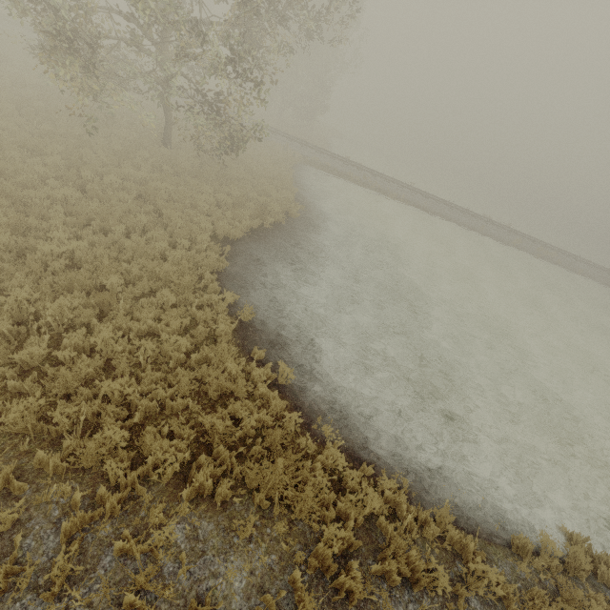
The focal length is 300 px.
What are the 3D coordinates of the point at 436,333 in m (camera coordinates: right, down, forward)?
(5.34, 1.15, 12.42)

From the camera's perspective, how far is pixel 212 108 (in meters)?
12.8

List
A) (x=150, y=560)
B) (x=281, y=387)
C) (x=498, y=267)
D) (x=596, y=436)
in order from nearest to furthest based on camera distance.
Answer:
(x=150, y=560)
(x=281, y=387)
(x=596, y=436)
(x=498, y=267)

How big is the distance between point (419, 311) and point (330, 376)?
6.86m

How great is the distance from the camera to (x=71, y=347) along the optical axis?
5.94 meters

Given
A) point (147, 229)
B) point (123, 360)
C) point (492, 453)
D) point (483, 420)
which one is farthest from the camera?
point (147, 229)

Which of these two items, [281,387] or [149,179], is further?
[149,179]

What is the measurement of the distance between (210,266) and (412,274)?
10.8 m

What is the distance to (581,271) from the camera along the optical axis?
1211 inches

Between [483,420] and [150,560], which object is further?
[483,420]

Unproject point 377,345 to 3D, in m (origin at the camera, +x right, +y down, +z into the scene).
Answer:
(2.47, 1.37, 10.31)

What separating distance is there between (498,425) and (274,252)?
32.1ft

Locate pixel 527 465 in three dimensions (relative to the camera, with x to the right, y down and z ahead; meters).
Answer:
(6.29, 4.54, 8.62)

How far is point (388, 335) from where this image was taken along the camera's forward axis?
11031mm

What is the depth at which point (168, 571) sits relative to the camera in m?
4.12

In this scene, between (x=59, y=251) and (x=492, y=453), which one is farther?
(x=492, y=453)

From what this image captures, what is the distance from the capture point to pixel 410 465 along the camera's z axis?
7039 mm

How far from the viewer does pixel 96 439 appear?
469 centimetres

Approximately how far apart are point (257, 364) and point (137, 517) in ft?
12.4

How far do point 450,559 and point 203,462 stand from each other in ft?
15.7
